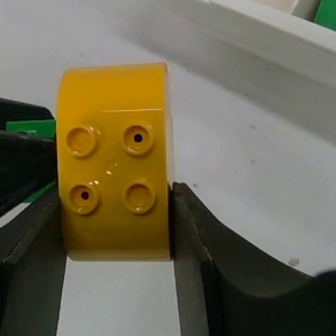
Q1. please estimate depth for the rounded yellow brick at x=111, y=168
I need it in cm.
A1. 12.6 cm.

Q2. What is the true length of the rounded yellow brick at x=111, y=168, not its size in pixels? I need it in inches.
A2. 2.2 in.

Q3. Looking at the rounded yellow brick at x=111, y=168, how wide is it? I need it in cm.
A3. 3.2 cm.

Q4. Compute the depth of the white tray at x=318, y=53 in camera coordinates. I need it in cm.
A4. 17.6 cm.

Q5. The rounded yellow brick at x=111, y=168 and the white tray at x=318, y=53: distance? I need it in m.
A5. 0.101 m.

